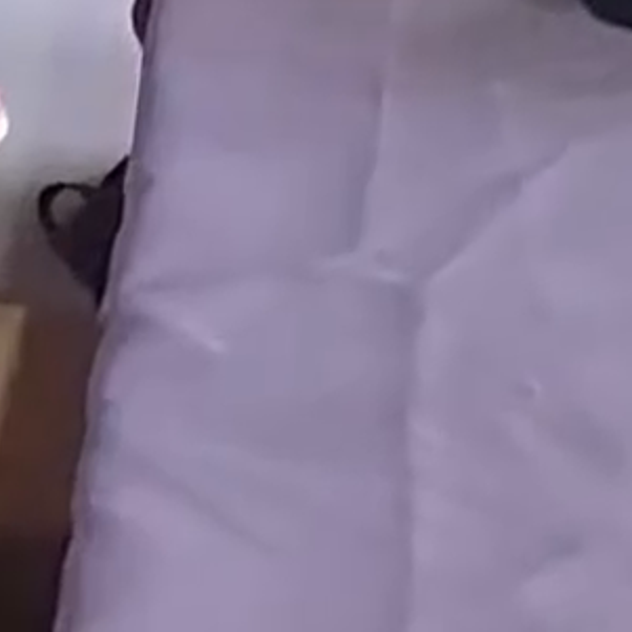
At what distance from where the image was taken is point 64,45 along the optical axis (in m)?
1.51

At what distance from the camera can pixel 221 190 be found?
51.6 cm

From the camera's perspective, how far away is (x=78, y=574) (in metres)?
0.41

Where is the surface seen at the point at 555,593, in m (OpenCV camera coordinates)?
(0.063, 0.072, 0.406)

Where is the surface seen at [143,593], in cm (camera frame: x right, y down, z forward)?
(-4.4, 7.2, 41.2)

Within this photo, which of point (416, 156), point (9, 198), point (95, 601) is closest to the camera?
point (95, 601)

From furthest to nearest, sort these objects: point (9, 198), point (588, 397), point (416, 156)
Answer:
point (9, 198) → point (416, 156) → point (588, 397)

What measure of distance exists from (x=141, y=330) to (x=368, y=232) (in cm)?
8.2

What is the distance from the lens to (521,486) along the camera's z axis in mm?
431

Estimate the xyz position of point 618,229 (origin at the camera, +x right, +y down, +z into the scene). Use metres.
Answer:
(0.100, -0.028, 0.504)

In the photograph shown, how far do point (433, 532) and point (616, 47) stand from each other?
0.774ft

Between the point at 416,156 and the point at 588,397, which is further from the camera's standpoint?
the point at 416,156

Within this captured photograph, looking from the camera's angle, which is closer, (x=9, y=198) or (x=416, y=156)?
(x=416, y=156)

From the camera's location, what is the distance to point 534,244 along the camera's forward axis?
49.7 cm

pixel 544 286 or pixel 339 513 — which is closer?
pixel 339 513

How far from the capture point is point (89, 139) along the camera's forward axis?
151.8cm

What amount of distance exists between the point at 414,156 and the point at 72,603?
0.20 metres

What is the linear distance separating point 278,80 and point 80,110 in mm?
979

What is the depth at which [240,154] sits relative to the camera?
532mm

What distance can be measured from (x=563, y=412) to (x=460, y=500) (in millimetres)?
44

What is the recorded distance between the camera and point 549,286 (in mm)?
484

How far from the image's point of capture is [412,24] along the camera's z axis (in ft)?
1.93

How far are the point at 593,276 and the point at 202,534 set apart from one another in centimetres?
15.2
